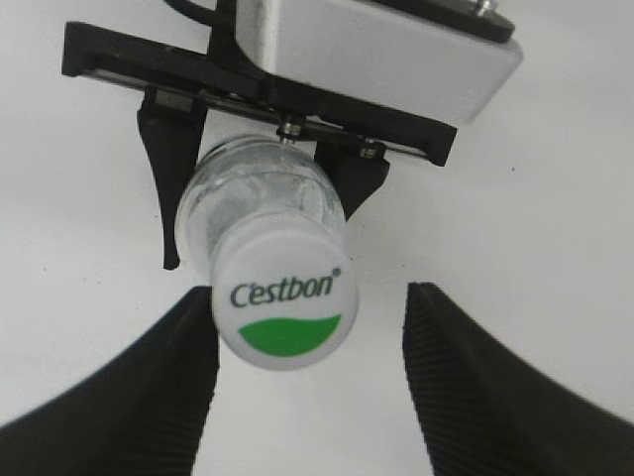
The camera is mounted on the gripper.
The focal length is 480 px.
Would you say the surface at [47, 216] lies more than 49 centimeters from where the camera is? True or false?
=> false
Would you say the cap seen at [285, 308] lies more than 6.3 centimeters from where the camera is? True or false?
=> true
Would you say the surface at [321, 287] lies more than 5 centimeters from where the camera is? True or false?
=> true
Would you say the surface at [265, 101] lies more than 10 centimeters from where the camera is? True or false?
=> true
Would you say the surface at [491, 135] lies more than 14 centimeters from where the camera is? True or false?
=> true
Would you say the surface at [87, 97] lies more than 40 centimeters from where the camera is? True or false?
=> false
